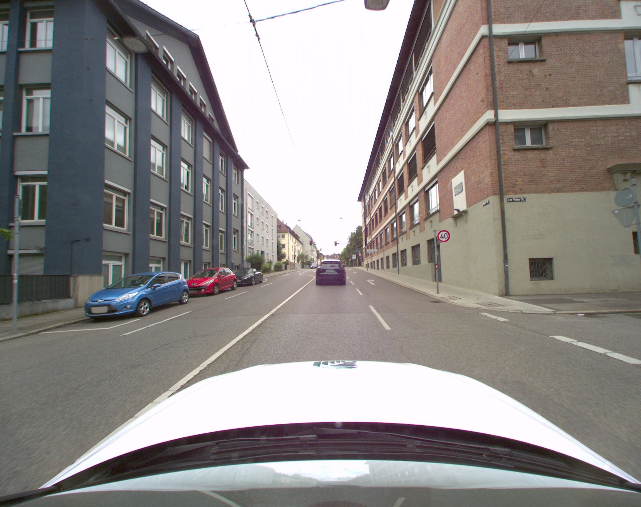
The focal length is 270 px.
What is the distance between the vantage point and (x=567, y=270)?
10241 millimetres

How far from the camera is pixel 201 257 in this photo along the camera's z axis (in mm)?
21033

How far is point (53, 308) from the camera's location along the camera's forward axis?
10.2 m

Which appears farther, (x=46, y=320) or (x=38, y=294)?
(x=38, y=294)

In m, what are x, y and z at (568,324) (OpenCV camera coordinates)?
(5.68, 1.60, 5.87)

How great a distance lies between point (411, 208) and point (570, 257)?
13361 millimetres

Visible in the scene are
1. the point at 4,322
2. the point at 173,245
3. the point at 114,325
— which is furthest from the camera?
the point at 173,245

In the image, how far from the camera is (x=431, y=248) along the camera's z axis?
18178mm

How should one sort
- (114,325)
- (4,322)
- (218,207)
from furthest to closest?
(218,207), (4,322), (114,325)

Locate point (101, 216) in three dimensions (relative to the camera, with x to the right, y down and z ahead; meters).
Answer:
(-9.68, -1.61, 12.31)

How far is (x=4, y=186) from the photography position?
14.5m

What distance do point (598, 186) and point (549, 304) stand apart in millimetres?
6280

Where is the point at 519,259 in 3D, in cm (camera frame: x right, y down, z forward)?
(794, 24, 1036)

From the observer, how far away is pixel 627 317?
6.40 m

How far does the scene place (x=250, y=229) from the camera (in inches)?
1662

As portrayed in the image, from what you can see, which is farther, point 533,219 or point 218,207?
point 218,207

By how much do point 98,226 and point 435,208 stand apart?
18.3 metres

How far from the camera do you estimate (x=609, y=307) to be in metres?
7.46

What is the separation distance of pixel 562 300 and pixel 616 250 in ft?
13.7

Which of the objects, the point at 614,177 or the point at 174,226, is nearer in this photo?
the point at 614,177

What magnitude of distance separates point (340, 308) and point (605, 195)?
38.3ft

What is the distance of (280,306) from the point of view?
9.38 metres

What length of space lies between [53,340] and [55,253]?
6.91 m
